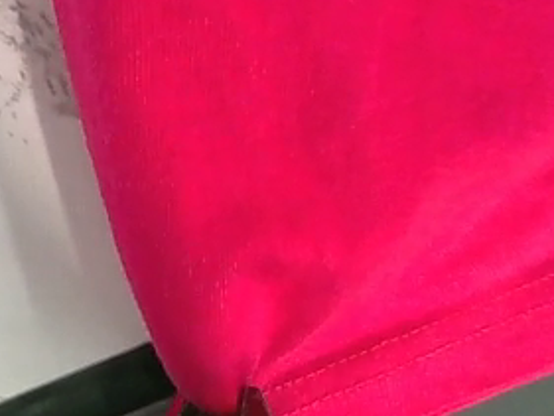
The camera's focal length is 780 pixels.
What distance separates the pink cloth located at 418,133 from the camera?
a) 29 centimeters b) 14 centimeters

b) 14 centimeters

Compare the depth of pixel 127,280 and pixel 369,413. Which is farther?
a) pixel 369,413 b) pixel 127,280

a) pixel 369,413

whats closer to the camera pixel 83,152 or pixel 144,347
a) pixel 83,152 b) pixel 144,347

a) pixel 83,152

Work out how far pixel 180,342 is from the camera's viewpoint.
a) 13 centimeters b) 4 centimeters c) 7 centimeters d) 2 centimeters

a) 13 centimeters

